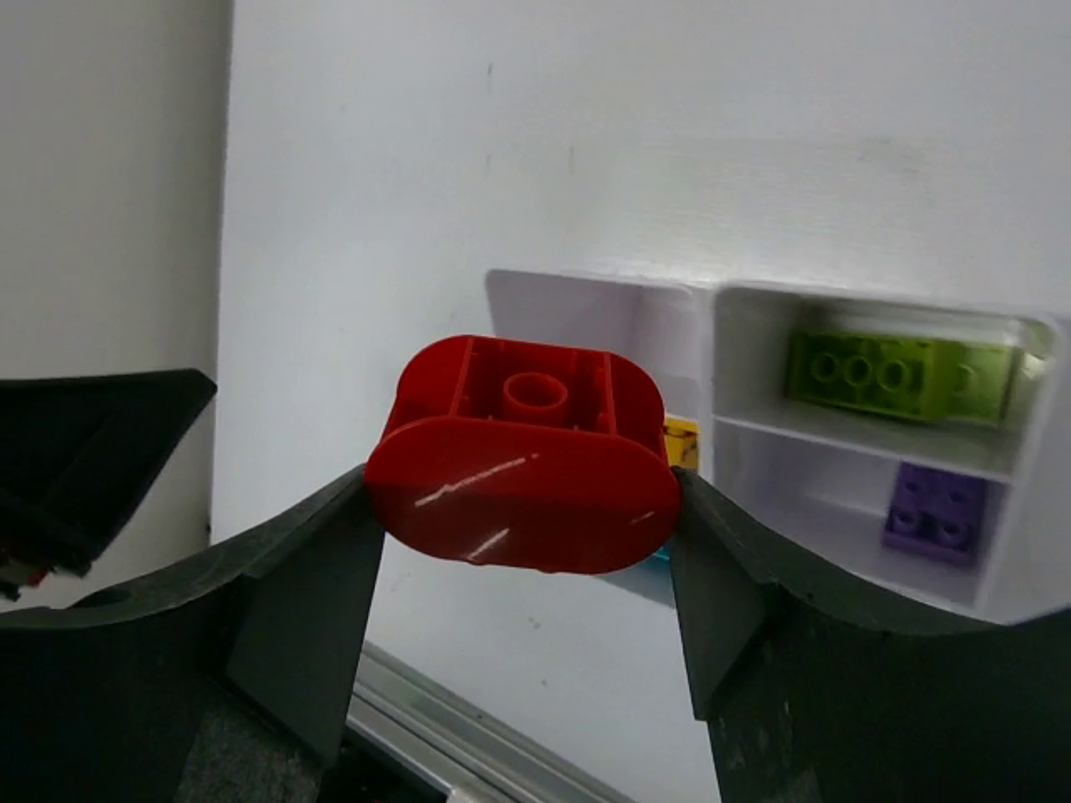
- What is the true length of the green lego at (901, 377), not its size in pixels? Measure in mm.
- 68 mm
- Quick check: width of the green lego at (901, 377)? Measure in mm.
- 33 mm
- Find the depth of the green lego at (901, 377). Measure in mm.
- 270 mm
